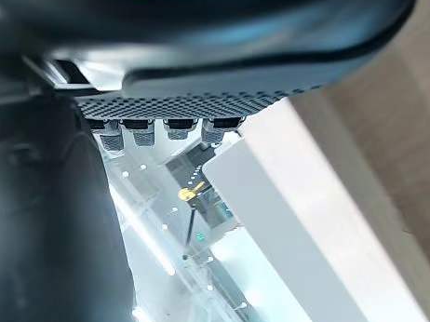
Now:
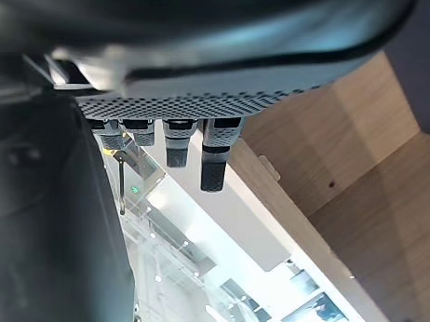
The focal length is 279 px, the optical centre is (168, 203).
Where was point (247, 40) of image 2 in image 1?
on the gripper
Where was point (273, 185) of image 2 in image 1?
out of view
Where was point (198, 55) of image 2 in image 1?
on the gripper
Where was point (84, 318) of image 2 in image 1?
on the gripper
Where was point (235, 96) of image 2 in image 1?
on the gripper
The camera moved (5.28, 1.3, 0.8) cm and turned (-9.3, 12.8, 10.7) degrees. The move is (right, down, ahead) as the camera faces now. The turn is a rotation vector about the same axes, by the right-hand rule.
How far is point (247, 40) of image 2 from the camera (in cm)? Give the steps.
In image 1: it moves with the camera, so can't triangulate
Depth by eye ≈ 4.5 cm
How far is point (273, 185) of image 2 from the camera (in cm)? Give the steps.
In image 1: out of view, so can't triangulate
Depth by eye ≈ 18.7 cm
